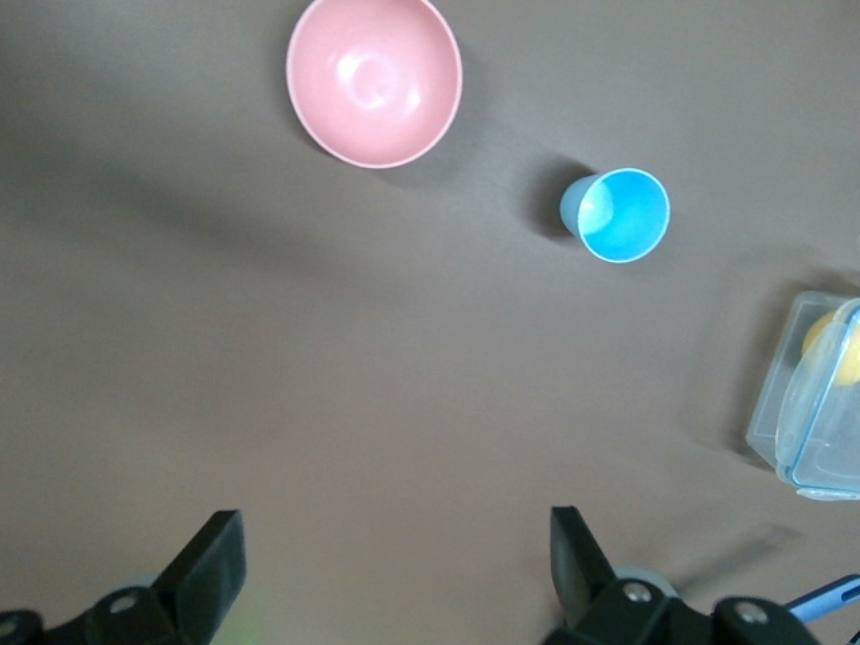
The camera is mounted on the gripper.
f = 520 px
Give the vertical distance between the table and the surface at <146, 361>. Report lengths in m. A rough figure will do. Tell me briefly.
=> Its height is 0.00 m.
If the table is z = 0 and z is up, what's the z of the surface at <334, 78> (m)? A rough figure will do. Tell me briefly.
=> It's 0.02 m up.
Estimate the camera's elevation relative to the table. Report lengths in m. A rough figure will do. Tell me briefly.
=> The camera is at 0.49 m.
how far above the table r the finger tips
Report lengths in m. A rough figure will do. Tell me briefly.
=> The tips are 0.36 m up.
